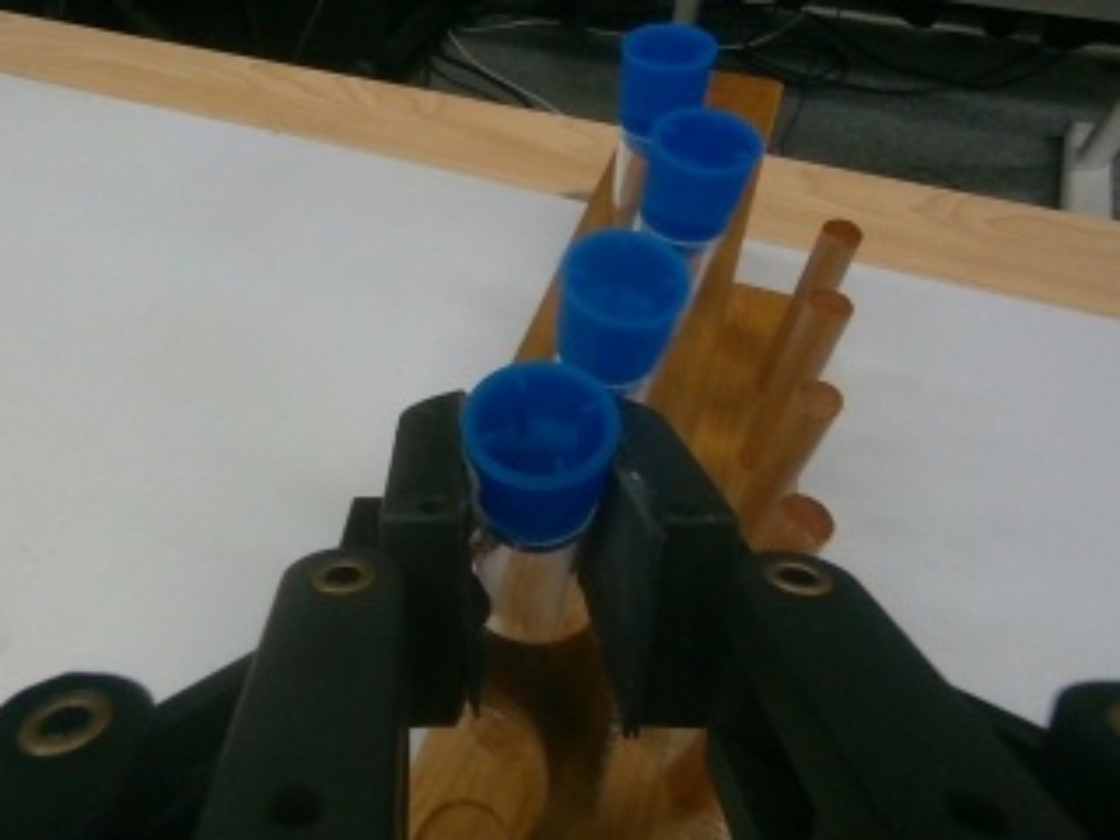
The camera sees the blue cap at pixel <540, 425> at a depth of 87 mm.
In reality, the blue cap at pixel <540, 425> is 16 mm wide.
